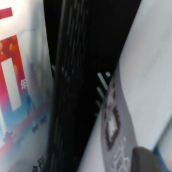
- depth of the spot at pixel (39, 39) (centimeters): 29.1
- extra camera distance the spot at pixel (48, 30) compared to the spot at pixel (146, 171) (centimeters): 22.0
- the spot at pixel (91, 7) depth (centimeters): 31.3
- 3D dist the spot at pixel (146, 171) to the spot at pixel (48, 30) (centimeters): 24.4
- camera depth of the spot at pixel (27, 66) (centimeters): 27.0
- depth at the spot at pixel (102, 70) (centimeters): 34.4
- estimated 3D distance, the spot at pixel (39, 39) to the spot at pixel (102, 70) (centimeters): 8.9
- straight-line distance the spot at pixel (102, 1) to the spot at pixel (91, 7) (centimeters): 1.3
